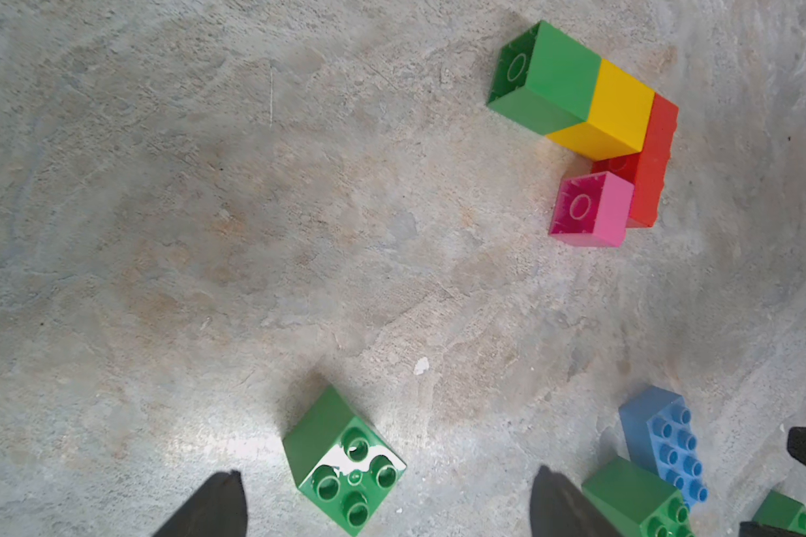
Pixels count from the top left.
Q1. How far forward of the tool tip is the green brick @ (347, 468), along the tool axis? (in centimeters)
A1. 4.5

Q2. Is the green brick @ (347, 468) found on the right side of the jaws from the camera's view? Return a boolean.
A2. False

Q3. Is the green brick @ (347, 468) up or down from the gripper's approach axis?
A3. down

